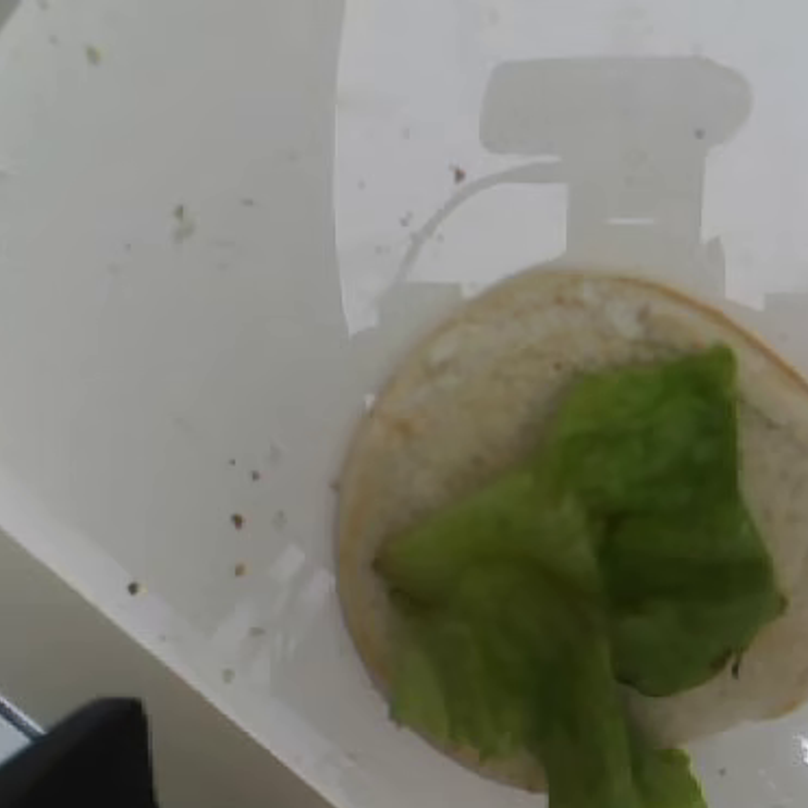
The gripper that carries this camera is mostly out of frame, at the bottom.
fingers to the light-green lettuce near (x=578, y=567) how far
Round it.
4 centimetres

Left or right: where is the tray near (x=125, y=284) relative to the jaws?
Left

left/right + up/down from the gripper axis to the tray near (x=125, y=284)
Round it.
Left: 7 centimetres, up: 4 centimetres

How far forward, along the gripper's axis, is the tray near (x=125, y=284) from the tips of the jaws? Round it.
8 centimetres

